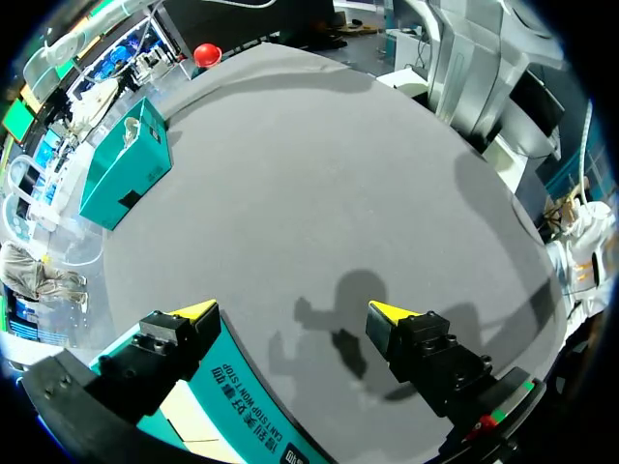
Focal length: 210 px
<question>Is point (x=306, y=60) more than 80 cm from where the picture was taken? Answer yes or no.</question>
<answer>No</answer>
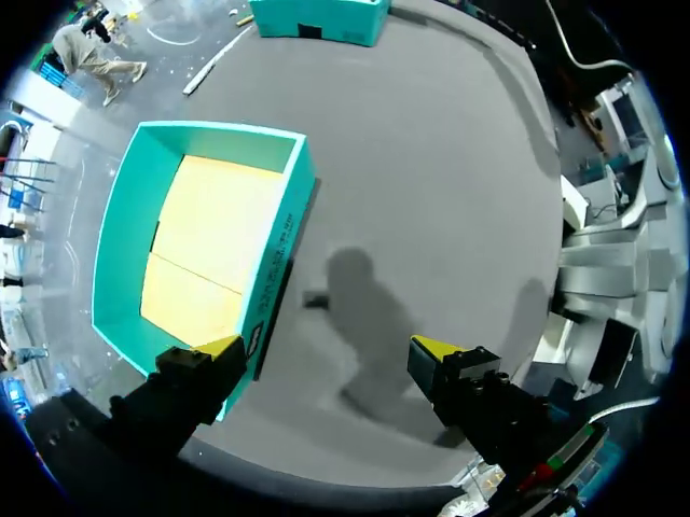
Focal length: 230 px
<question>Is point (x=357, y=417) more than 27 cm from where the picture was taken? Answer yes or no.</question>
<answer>Yes</answer>
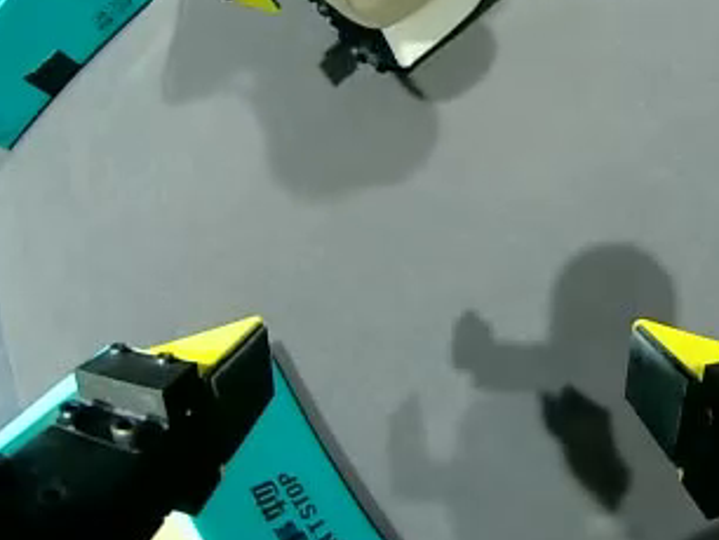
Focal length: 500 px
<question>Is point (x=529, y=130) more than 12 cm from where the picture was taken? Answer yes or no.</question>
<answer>Yes</answer>
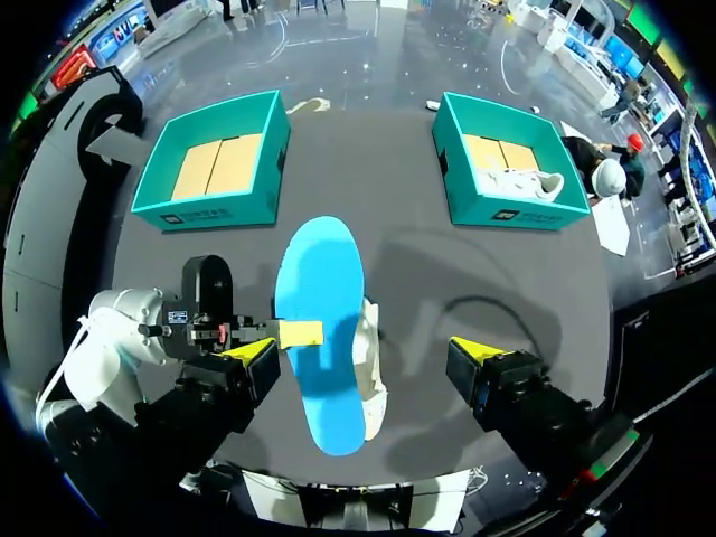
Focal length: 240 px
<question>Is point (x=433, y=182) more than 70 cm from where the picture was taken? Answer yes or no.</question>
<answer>No</answer>
